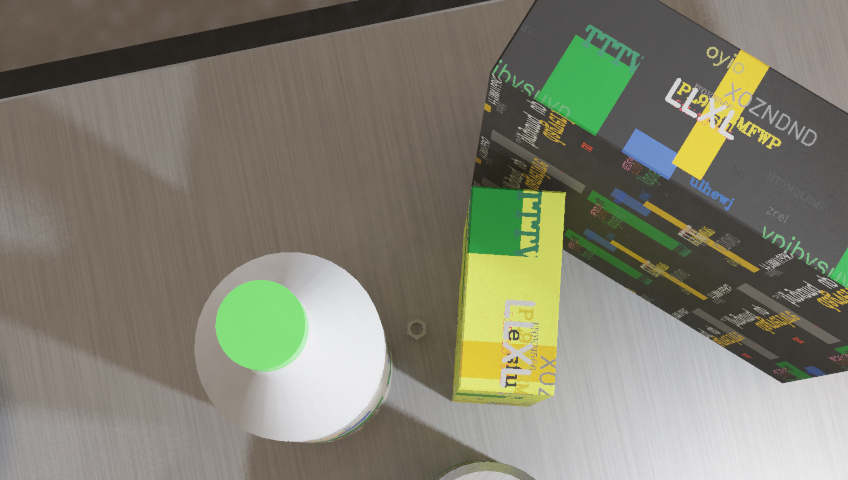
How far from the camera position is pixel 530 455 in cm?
85.4

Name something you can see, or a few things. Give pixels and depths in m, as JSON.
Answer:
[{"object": "bottle", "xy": [293, 350], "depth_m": 0.560}]

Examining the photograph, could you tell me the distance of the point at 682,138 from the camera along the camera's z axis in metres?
0.588

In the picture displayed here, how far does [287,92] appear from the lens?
34.55 inches

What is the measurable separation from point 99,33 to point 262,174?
30.01 inches

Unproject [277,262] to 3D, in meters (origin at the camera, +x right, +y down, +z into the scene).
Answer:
(-0.058, 0.009, 0.667)

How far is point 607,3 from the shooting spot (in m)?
0.594

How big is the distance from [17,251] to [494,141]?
0.294 meters

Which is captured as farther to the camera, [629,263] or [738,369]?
[738,369]

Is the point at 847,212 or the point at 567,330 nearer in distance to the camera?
the point at 847,212

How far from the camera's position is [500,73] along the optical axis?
591mm

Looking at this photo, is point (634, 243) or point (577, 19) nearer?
point (577, 19)

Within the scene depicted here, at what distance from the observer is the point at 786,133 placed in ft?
1.930

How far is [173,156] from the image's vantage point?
34.39 inches

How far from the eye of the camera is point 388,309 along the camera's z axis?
2.832 ft

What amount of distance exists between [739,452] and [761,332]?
117mm

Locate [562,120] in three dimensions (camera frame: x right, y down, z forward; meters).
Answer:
(0.049, -0.042, 0.596)

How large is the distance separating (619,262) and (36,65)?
3.226 feet
